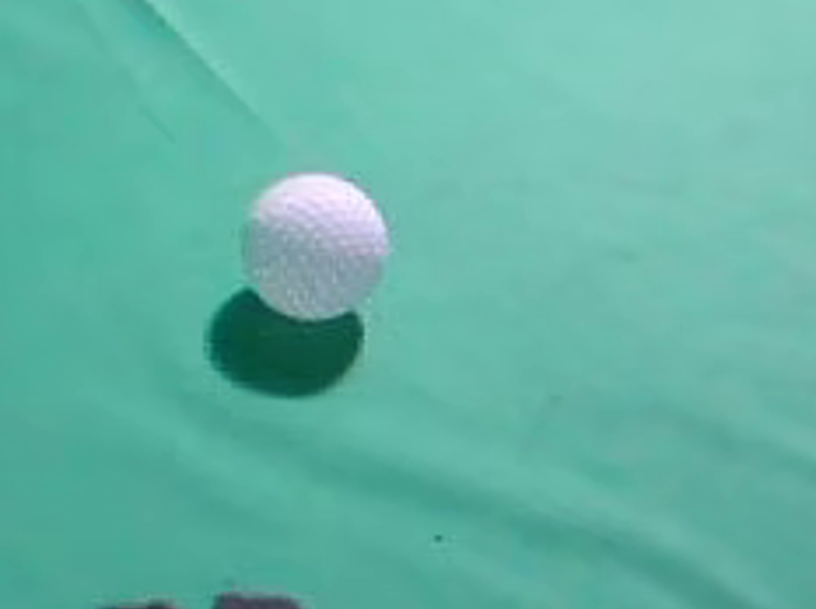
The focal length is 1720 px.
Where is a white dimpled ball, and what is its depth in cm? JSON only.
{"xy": [320, 243], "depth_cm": 44.2}
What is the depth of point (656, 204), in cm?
51.6
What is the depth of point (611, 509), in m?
0.422
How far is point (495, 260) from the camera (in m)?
0.493
